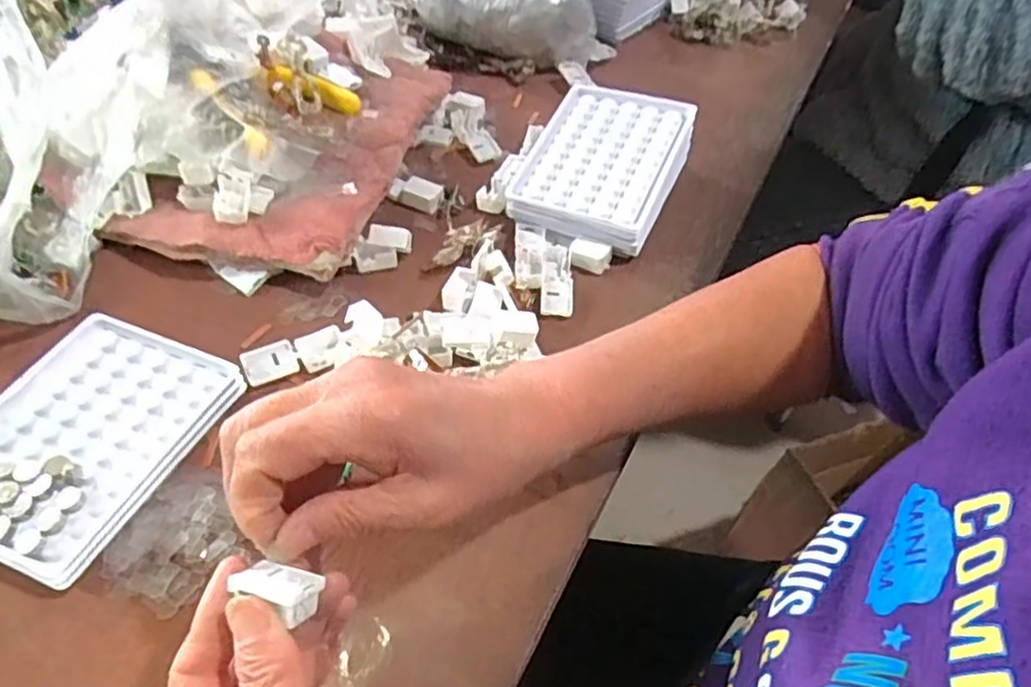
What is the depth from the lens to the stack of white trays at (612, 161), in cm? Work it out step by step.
Edges: (619, 90), (568, 242)
True span parallel to the image plane ≈ 11.2 cm
Apparent span = √((619 - 568)² + (242 - 90)²) = 160 px
Focal length ≈ 690 px
Distance = focal length × true span / apparent span = 690 × 11.2 / 160 = 48.3 cm
